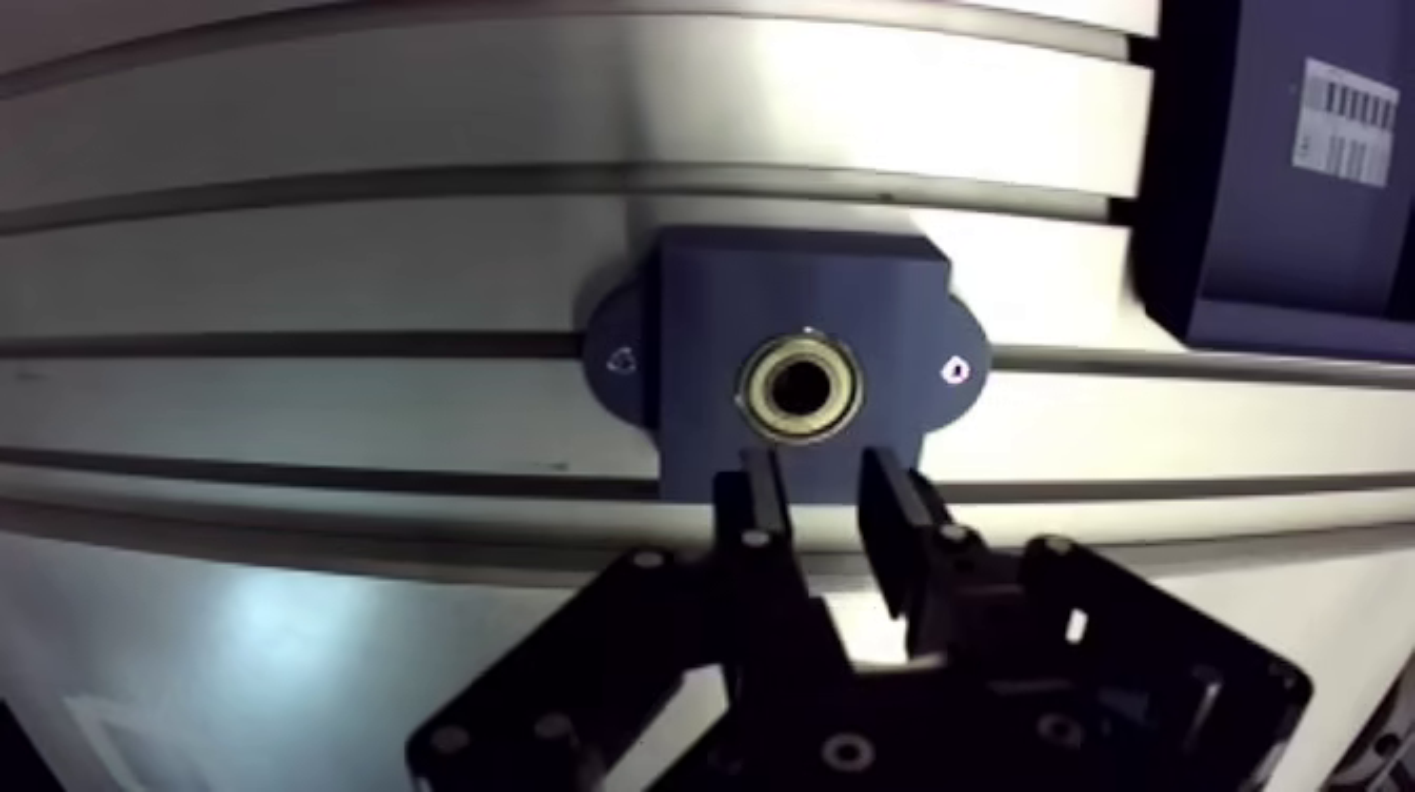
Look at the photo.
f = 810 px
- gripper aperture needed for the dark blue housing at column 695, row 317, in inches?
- 2.6 inches
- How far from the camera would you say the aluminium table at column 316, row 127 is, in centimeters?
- 20.4 centimeters
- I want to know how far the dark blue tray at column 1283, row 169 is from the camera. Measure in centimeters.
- 19.5 centimeters
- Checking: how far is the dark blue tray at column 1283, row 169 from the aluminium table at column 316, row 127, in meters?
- 0.295 meters
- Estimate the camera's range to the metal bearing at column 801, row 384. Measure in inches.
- 8.4 inches
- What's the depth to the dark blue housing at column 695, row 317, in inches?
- 8.1 inches
